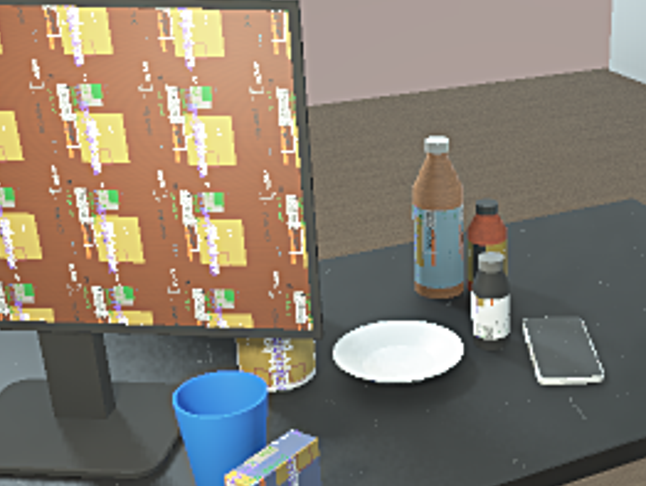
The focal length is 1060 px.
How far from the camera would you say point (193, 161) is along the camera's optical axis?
3.282ft

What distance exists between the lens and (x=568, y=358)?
1.19 meters

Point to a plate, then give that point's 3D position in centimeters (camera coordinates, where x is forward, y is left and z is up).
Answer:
(398, 351), at (124.8, -8.9, -12.8)

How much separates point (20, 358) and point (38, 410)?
150 mm

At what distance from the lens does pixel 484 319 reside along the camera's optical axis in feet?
4.03

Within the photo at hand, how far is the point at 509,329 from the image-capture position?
4.105 feet

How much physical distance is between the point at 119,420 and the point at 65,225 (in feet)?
0.72

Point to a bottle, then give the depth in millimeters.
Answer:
[491, 304], 1219 millimeters

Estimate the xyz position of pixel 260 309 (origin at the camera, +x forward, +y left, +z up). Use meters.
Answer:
(1.046, 0.059, -0.065)

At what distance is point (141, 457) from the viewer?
107.1cm

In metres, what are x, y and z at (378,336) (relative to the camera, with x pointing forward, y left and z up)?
(1.268, -0.067, -0.112)

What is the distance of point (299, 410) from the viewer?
1.15 metres

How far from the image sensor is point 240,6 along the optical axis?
0.94 metres

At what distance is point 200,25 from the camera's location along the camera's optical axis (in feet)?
3.12
